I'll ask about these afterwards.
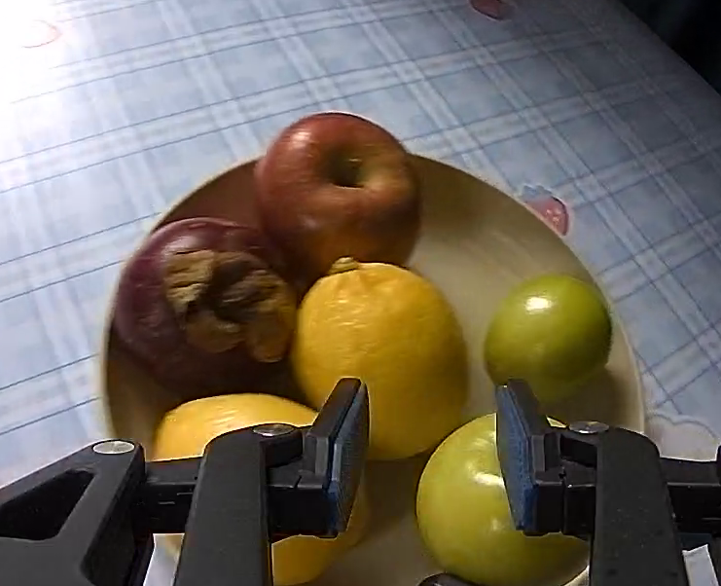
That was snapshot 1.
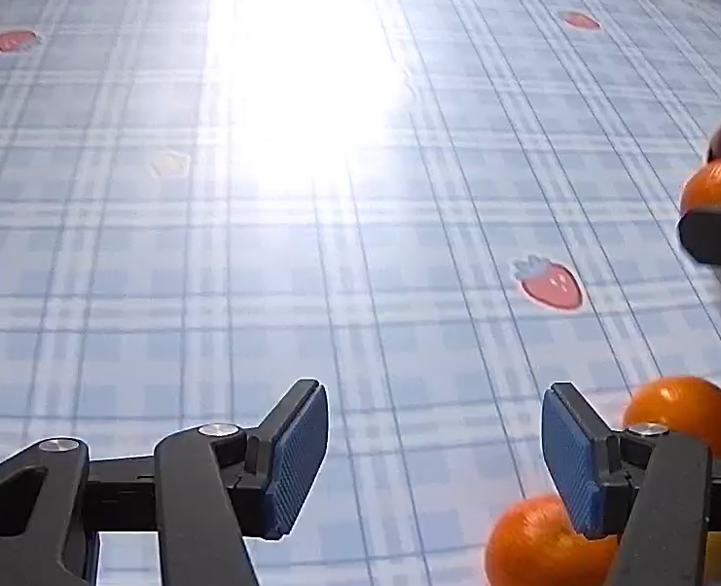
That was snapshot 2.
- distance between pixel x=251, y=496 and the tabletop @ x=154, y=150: 23.2cm
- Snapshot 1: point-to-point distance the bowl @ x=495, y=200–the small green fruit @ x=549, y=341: 6.6cm
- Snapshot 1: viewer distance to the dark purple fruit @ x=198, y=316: 19.5cm
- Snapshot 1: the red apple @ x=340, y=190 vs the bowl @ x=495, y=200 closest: the red apple
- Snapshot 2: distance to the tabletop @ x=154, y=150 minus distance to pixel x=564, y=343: 4.7cm
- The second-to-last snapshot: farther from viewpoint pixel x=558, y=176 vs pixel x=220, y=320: pixel x=558, y=176
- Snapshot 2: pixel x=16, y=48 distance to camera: 33.6cm
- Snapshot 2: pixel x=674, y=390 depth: 20.1cm
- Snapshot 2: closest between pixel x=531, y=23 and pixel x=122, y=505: pixel x=122, y=505
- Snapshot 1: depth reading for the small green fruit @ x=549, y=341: 24.1cm
